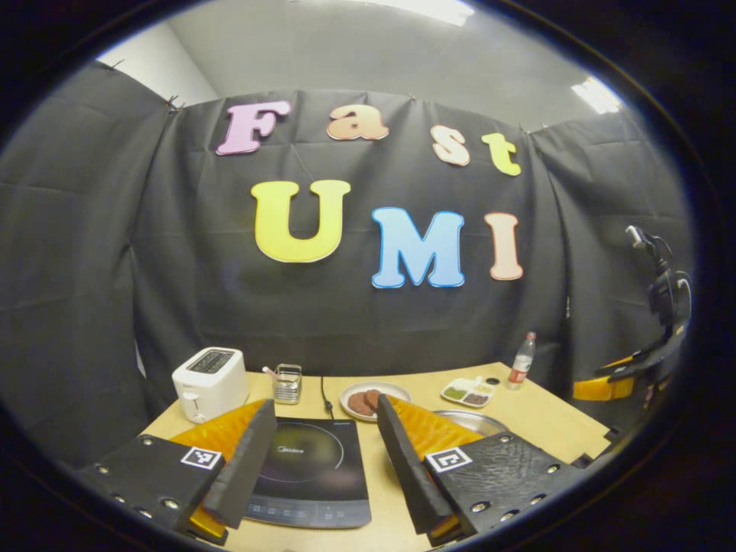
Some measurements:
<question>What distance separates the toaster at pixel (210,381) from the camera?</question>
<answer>16.1 in</answer>
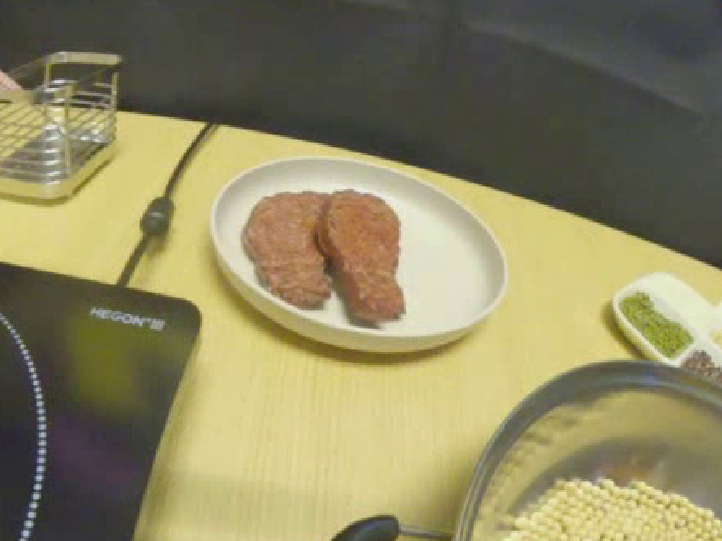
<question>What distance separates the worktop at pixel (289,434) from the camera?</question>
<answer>9.7 in</answer>
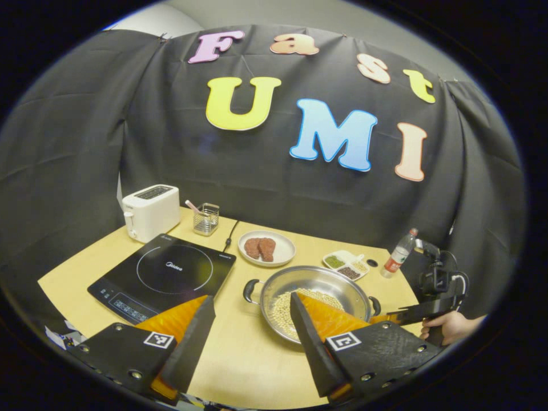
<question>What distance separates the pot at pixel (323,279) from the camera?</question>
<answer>19.0 in</answer>
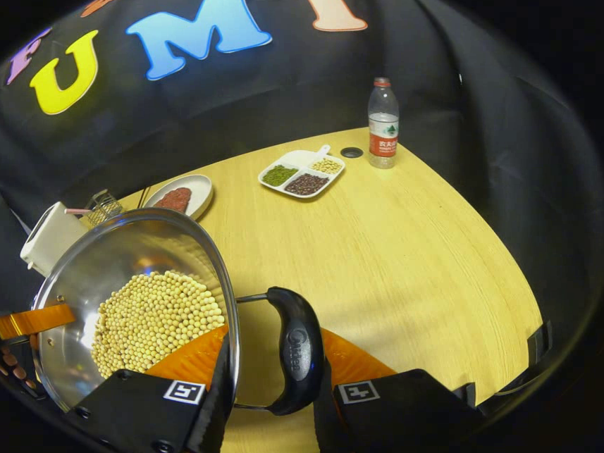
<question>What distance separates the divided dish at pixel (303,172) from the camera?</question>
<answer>19.1 in</answer>
